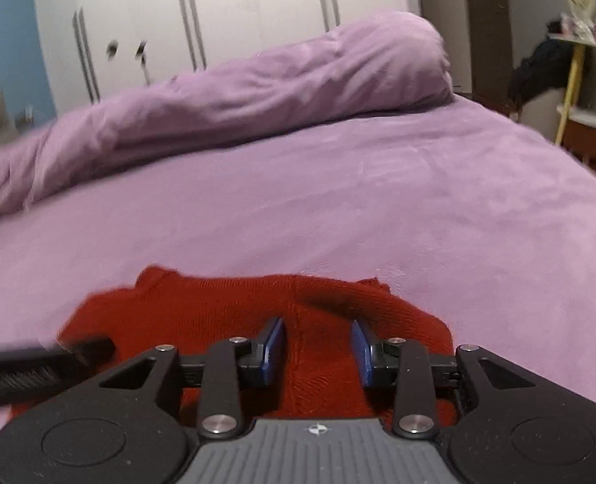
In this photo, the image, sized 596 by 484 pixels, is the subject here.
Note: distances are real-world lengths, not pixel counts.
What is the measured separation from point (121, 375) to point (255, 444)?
46 millimetres

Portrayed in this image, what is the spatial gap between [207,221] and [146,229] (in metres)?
0.084

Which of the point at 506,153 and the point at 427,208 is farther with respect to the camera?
the point at 506,153

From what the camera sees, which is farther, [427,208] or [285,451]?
[427,208]

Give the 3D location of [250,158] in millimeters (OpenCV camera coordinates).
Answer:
(-72, -124, 484)

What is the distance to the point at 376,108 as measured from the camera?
1.883ft

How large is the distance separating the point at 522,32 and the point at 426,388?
9.719 feet

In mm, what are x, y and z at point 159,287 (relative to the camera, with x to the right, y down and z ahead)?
(-85, 27, 191)

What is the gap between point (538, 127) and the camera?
1.487 meters

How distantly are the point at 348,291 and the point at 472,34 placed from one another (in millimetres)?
3689

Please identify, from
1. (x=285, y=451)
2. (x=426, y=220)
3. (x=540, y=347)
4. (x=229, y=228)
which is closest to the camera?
(x=285, y=451)

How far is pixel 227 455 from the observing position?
49 mm

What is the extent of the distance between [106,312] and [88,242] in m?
0.247

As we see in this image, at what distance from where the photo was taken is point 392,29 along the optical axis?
53.1 centimetres

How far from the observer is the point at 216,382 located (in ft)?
0.237

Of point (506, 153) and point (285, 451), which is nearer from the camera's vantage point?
point (285, 451)

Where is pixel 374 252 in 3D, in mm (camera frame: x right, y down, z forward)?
(54, 7, 231)

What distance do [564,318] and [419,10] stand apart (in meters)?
1.991

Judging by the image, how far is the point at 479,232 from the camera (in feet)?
0.723

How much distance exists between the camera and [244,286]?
0.553ft

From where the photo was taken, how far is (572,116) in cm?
115.4

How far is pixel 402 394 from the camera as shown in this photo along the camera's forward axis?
6.5cm

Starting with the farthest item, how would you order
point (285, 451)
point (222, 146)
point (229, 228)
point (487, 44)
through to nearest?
point (487, 44) > point (222, 146) > point (229, 228) > point (285, 451)
